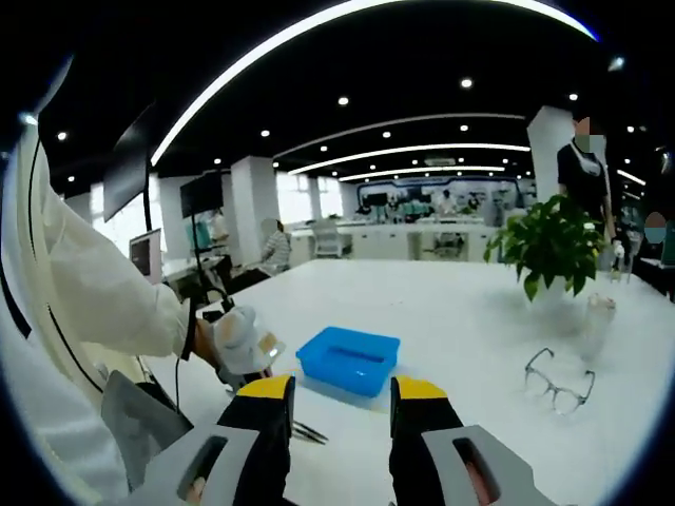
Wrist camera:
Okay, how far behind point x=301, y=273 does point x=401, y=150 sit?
3.21 meters.
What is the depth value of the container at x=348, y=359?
0.43 meters.
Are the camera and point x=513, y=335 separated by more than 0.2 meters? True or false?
True.
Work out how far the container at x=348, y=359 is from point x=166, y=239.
4.75 meters.
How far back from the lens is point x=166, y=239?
3.49 meters.
